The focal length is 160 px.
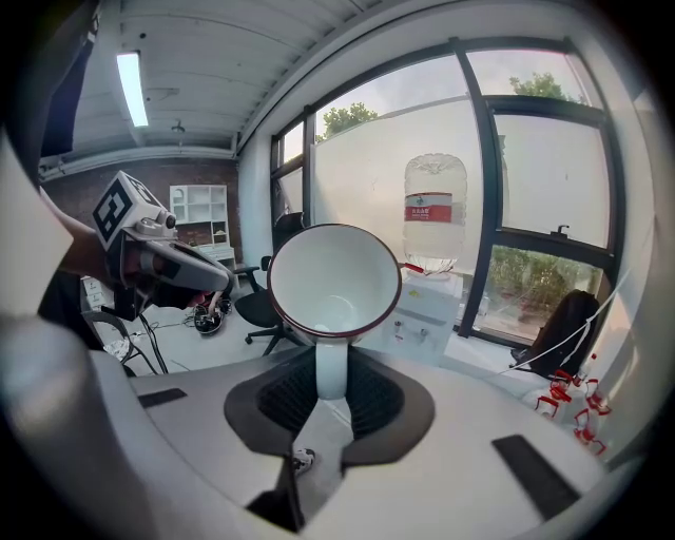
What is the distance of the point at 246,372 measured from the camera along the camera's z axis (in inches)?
2.42

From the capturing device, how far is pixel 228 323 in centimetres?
164.1

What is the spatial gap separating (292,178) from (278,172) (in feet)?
1.038

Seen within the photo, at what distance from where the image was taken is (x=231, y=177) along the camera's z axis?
8.466ft

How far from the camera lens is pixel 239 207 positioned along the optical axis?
280.2 centimetres

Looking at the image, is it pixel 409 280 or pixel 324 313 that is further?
pixel 409 280

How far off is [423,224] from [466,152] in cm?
78.8

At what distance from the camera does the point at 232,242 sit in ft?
9.425

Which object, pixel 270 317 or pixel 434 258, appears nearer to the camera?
pixel 434 258

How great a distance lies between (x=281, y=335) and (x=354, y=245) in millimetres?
1459

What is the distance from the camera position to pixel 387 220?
1.238 metres

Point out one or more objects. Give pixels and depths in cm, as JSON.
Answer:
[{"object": "cup", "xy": [334, 278], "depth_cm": 11.2}]

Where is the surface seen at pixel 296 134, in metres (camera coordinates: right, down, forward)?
(-0.529, -1.811, 1.783)

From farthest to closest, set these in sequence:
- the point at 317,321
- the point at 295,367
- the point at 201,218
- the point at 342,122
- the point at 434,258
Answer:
the point at 201,218
the point at 342,122
the point at 434,258
the point at 317,321
the point at 295,367

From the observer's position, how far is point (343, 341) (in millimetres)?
91

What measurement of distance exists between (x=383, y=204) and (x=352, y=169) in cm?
47.8

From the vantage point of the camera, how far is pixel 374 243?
4.43 inches

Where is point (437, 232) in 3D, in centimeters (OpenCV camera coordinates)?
(35.5, -11.9, 49.6)
